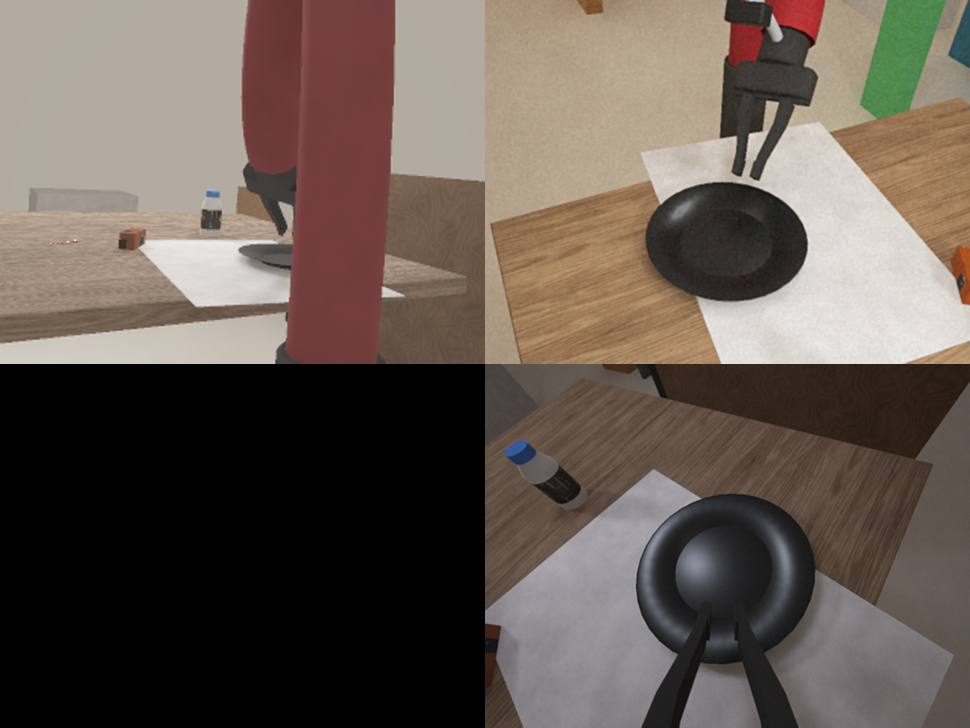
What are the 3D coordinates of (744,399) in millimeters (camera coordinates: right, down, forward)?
(51, -437, 654)

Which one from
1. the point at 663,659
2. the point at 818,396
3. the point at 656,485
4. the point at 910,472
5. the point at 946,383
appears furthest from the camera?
the point at 818,396

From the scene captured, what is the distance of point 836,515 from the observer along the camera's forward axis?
0.267 meters

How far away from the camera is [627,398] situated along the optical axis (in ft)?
1.627

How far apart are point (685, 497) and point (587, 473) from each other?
0.676 feet

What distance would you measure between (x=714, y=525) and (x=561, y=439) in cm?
42.3

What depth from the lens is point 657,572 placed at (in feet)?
0.845

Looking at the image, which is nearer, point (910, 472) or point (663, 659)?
point (663, 659)

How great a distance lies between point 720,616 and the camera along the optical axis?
8.98 inches

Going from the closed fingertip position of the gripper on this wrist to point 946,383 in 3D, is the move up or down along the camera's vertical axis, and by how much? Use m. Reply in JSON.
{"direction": "up", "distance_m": 0.345}

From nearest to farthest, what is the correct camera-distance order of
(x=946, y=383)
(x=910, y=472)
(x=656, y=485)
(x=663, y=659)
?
(x=663, y=659)
(x=910, y=472)
(x=656, y=485)
(x=946, y=383)

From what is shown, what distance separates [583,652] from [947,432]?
1.902 m

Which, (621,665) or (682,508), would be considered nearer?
(621,665)

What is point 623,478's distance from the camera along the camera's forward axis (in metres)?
0.366

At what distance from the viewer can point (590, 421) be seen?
47.5cm

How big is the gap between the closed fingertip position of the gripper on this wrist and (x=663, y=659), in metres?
0.097

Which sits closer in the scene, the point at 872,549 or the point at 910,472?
the point at 872,549

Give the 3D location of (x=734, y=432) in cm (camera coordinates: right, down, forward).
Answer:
(1.2, -19.3, 37.5)

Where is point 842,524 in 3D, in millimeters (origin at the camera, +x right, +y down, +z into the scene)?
(136, -26, 260)

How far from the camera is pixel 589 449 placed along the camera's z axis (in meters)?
0.424

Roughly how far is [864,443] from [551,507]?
696mm

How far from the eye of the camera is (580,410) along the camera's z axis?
1.663ft

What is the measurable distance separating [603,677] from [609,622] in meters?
0.053

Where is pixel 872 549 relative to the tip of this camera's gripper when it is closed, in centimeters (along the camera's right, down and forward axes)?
(16.2, -4.9, 6.4)

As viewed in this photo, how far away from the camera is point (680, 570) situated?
261 mm

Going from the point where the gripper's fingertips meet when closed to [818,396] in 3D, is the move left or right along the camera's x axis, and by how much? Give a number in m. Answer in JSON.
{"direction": "right", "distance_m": 0.226}

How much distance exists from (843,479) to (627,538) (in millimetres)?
303
